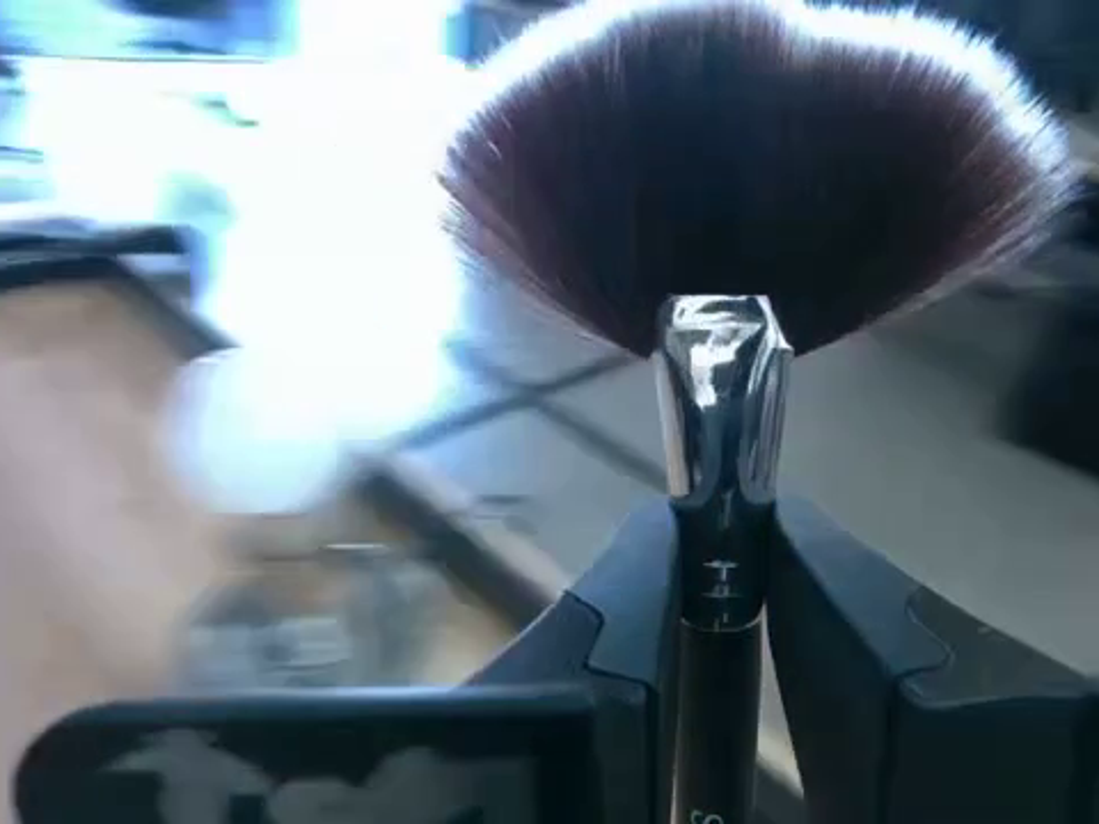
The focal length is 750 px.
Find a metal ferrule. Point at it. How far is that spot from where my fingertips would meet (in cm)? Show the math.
Where the fingertips would meet: pixel (733, 533), depth ≈ 10.9 cm
Metal ferrule: pixel (724, 353), depth ≈ 9.2 cm
Ahead = object depth - fingertip depth = 9.2 - 10.9 = -1.7 cm
Right of the fingertips ≈ -0.3 cm
Down from the fingertips ≈ -2.5 cm
Total distance = √(ahead² + right² + down²) = √((-1.7)² + (-0.3)² + (-2.5)²) = 3.0 cm
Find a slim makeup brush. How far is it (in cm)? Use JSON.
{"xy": [740, 170], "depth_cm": 9.9}
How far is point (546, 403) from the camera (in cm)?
208.0
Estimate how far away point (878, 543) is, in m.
1.84
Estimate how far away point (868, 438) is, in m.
2.25
